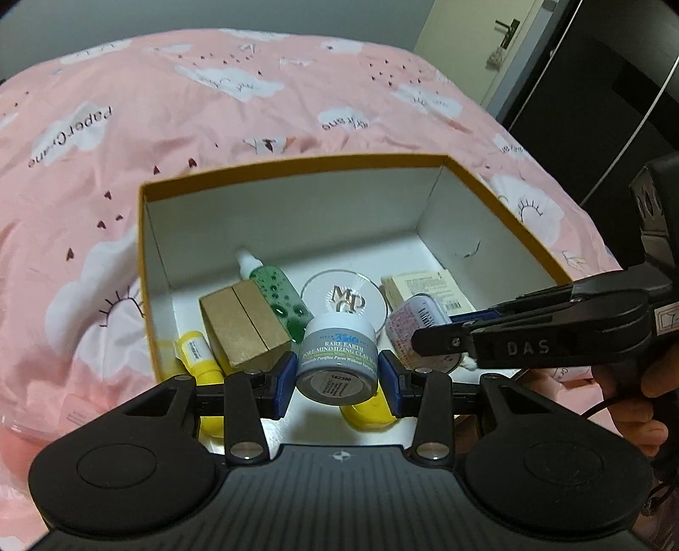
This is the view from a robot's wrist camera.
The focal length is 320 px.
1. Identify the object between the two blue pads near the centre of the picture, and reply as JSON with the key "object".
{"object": "cosmetic jar"}
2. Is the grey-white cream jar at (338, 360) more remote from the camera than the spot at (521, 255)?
no
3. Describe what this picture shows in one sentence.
A black gripper with blue pads holds a small jar over an open white box with a yellowish rim that contains bottles, small boxes and other items, on a pink cloud-patterned fabric.
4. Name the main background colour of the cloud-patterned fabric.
Pink
